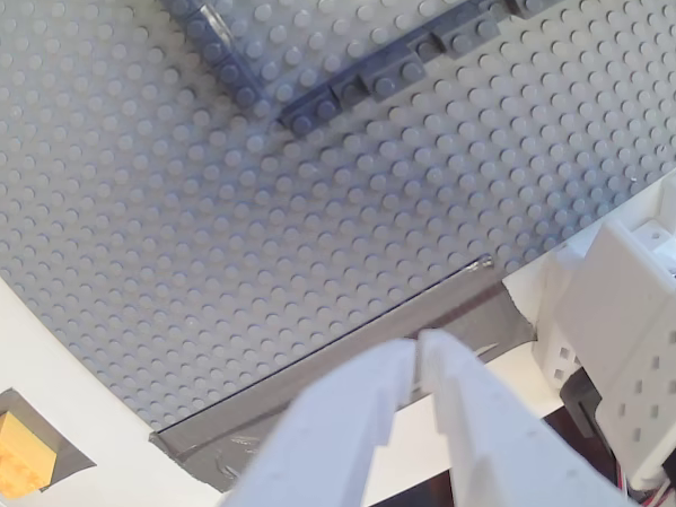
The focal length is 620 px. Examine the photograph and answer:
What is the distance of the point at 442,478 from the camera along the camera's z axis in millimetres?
275

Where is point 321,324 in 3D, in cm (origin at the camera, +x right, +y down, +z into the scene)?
(-0.6, 2.5, 21.9)

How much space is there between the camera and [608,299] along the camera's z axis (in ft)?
0.58

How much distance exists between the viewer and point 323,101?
167 mm

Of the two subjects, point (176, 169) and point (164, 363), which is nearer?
point (176, 169)

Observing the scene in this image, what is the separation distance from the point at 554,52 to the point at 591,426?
0.15 meters

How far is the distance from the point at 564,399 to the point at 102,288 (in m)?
0.18

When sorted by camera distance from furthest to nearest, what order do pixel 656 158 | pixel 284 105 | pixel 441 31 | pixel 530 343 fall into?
1. pixel 530 343
2. pixel 656 158
3. pixel 284 105
4. pixel 441 31

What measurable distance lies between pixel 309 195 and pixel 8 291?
121mm

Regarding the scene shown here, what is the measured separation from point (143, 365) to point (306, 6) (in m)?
0.14

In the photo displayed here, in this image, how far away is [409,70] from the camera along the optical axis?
0.499 ft

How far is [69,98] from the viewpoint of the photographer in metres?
0.16

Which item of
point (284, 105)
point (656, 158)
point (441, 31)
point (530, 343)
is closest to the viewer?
point (441, 31)

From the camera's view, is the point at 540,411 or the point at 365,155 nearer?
the point at 365,155

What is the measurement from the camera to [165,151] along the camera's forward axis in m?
0.18

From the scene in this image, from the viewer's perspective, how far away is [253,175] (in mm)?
185

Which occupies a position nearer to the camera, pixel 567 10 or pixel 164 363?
pixel 567 10

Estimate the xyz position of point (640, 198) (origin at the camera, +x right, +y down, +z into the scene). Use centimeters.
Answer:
(11.5, -2.0, 21.0)

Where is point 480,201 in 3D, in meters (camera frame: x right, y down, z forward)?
(0.046, -0.017, 0.198)

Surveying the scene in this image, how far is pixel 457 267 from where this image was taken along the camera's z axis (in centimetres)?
21.3

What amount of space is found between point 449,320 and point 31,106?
165 mm

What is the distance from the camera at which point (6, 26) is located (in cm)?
14.7

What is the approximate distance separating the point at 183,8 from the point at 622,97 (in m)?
0.14
